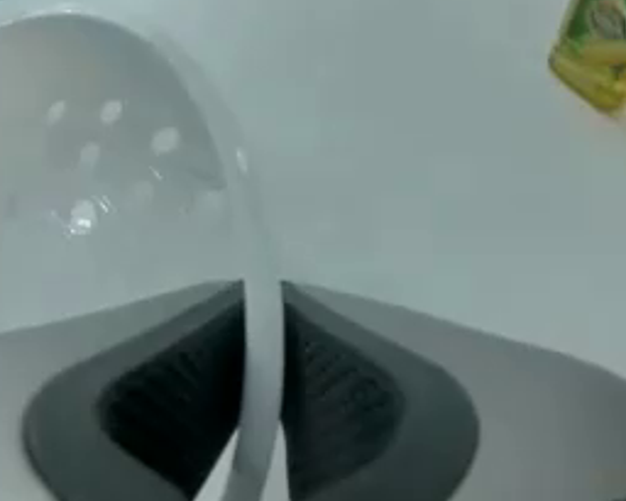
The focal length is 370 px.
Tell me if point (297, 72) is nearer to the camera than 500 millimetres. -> yes
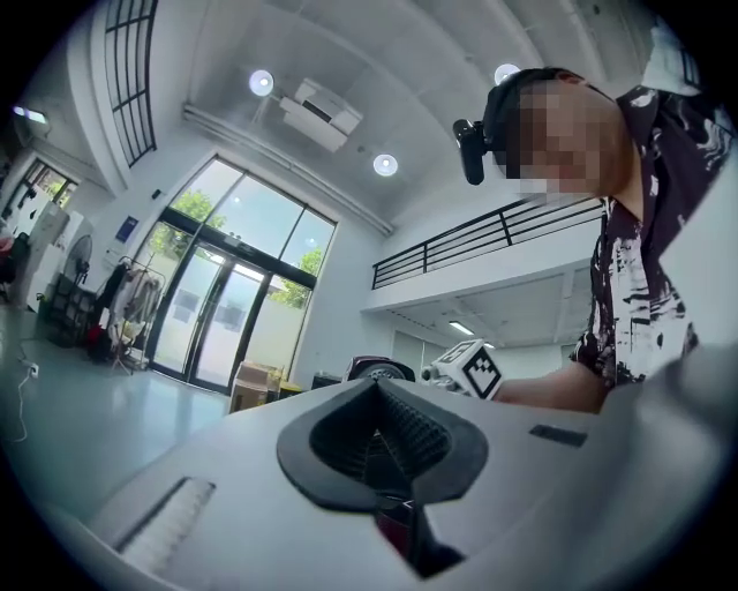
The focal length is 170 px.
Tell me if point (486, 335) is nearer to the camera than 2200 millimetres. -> no
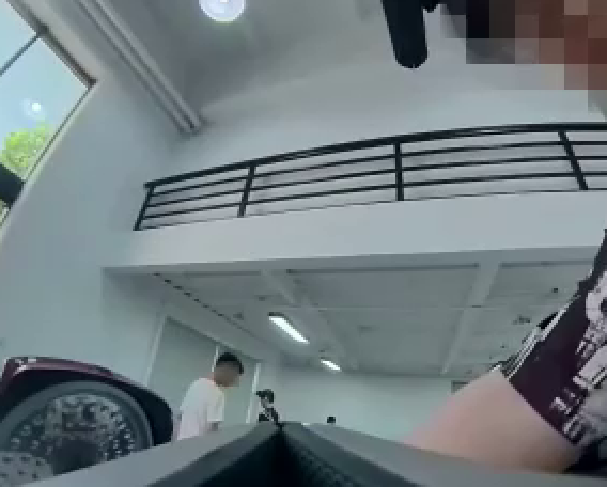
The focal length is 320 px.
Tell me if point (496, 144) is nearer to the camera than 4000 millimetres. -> yes
